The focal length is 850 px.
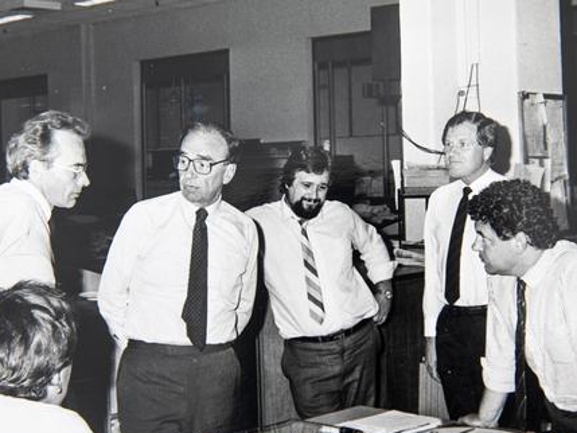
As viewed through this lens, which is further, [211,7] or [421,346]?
[211,7]

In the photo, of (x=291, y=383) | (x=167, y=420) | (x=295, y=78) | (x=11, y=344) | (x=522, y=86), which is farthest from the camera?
(x=295, y=78)

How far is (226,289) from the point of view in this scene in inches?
132

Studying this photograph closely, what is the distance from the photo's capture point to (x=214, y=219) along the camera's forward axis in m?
3.42

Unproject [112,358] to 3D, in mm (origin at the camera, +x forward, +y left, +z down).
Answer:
(4157, 859, 692)

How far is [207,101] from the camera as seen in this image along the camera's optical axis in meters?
12.3

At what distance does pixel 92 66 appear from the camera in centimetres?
1332

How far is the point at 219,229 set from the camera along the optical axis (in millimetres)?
3417

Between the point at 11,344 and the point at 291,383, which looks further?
the point at 291,383

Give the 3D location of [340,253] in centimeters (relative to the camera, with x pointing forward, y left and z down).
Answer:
(389, -24, 17)

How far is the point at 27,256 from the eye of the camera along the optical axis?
296cm

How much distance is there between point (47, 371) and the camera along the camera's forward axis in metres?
1.74

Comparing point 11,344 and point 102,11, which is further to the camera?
point 102,11

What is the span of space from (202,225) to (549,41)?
120 inches

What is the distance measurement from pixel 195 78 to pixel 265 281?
8792mm

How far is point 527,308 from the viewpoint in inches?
105

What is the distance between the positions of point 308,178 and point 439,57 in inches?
73.0

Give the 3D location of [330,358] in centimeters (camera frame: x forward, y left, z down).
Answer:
(371, -18, 62)

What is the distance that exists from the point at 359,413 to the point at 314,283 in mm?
1146

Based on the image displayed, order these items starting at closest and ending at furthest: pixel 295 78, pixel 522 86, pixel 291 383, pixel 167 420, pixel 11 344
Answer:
pixel 11 344, pixel 167 420, pixel 291 383, pixel 522 86, pixel 295 78

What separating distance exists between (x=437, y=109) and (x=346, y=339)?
1.98 m

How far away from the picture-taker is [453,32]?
17.3 feet

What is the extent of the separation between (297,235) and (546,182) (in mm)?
1938
